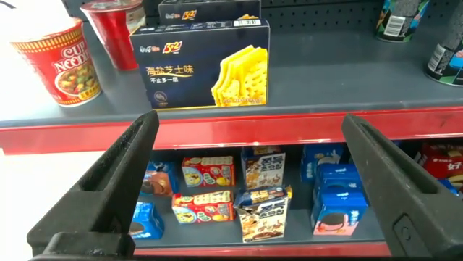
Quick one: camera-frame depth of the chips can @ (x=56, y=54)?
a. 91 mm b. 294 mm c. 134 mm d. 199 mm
b. 294 mm

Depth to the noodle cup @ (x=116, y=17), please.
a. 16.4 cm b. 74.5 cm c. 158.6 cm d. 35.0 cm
d. 35.0 cm

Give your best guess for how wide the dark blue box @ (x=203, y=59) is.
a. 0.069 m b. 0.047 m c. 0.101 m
c. 0.101 m

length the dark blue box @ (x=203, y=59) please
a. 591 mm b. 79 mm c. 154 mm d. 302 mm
c. 154 mm

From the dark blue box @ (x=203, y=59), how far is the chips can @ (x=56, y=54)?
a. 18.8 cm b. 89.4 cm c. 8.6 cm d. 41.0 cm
a. 18.8 cm

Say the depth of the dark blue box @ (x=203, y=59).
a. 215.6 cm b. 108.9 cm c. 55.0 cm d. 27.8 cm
d. 27.8 cm

